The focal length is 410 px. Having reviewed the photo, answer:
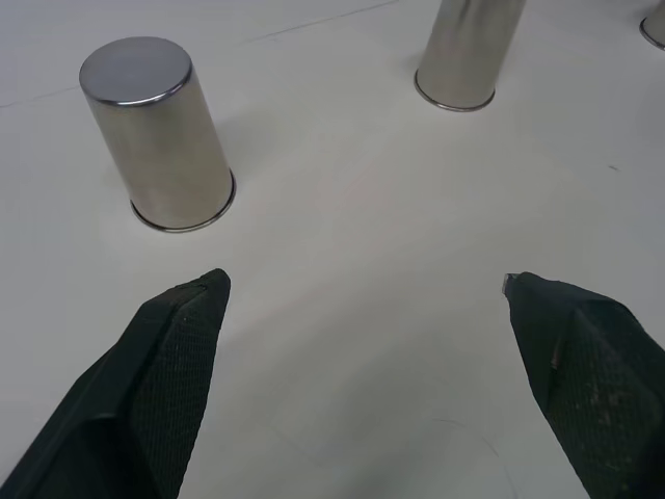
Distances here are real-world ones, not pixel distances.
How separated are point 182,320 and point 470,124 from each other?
256 millimetres

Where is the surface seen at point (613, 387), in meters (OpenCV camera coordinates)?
(0.044, 0.021, 0.063)

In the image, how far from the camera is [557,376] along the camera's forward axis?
76 millimetres

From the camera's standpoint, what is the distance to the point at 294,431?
0.156 meters

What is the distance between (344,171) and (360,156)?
0.052 feet

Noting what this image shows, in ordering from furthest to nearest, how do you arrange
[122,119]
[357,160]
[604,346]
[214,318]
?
[357,160] > [122,119] > [214,318] > [604,346]

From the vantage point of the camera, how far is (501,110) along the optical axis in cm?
28.3

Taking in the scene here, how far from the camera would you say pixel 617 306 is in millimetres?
71

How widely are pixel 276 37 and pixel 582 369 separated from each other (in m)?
0.320

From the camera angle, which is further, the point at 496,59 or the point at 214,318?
the point at 496,59

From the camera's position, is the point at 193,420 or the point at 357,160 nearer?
the point at 193,420

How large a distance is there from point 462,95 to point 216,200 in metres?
0.177

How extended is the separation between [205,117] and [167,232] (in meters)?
0.068

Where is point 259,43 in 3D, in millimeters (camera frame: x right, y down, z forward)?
(-56, -159, 311)

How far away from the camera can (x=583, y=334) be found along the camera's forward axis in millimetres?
69

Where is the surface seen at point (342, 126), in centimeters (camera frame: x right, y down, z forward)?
(0.6, -8.2, 27.0)

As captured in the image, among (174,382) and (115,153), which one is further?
(115,153)

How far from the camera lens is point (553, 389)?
7.8 centimetres

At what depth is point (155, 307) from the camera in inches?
2.92

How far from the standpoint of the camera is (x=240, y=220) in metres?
0.232

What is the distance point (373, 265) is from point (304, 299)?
40mm

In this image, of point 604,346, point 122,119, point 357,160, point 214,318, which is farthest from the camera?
point 357,160

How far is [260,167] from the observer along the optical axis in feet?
0.822
